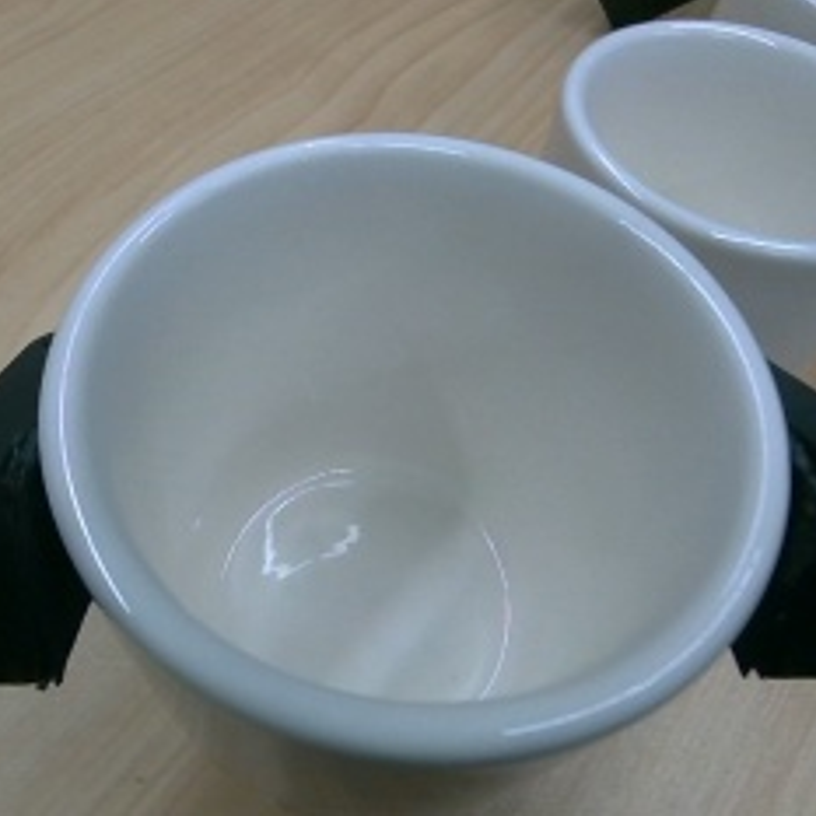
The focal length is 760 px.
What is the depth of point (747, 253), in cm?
11.3
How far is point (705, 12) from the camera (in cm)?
25.9
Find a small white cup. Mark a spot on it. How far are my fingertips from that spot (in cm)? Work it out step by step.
Where the fingertips would meet: at (363, 363), depth ≈ 10.8 cm
Small white cup: at (415, 439), depth ≈ 11.6 cm
Ahead = object depth − fingertip depth = 11.6 − 10.8 = 0.8 cm
Right of the fingertips ≈ 0.8 cm
Down from the fingertips ≈ 1.1 cm
Total distance = √(ahead² + right² + down²) = √(0.8² + 0.8² + 1.1²) = 1.6 cm
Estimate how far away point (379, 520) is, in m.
0.118
